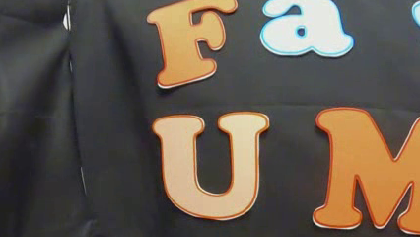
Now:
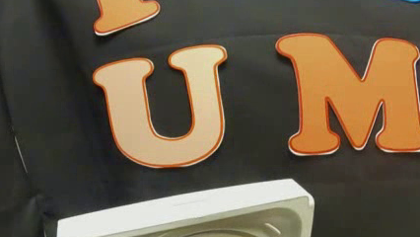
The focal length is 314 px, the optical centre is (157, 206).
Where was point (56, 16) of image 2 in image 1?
[126, 58]
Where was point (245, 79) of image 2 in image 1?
[284, 149]
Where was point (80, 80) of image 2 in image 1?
[142, 125]
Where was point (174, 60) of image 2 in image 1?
[222, 123]
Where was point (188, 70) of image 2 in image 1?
[233, 134]
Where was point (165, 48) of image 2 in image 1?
[216, 109]
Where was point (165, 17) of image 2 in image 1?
[220, 77]
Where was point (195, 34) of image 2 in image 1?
[245, 98]
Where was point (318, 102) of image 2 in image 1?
[348, 179]
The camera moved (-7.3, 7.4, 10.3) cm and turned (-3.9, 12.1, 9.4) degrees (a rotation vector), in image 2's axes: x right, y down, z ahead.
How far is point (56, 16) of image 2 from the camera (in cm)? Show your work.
In image 1: (126, 58)
Lens distortion: too large to triangulate
Depth ≈ 72.1 cm
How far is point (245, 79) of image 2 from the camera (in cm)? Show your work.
In image 1: (284, 149)
Lens distortion: too large to triangulate
Depth ≈ 60.9 cm
